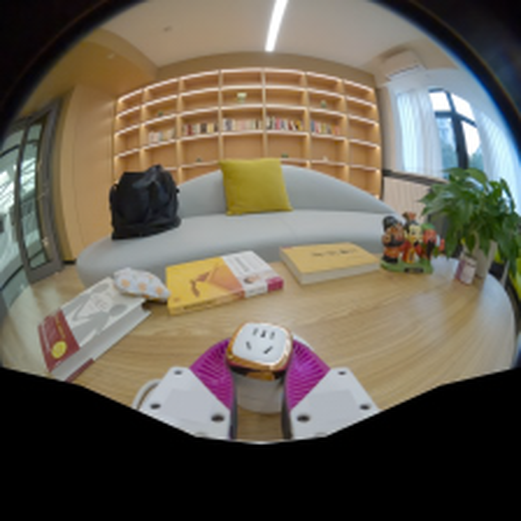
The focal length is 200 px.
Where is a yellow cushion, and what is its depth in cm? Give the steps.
Pixel: (257, 187)
Opposite edges: (223, 187), (284, 182)
Size in the image = sqrt((284 - 223)**2 + (187 - 182)**2) = 61 px
Real size ~ 37.3 cm
Depth = focal length * real size / size in the image = 200 * 37.3 / 61 = 122.3 cm
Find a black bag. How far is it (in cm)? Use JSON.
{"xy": [143, 201], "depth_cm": 76.2}
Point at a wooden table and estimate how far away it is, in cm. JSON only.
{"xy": [396, 315], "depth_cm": 26.7}
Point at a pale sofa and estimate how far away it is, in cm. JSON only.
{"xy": [326, 224], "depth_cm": 97.0}
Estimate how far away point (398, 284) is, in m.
0.347
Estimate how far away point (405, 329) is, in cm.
23.4
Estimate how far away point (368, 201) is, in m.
1.316
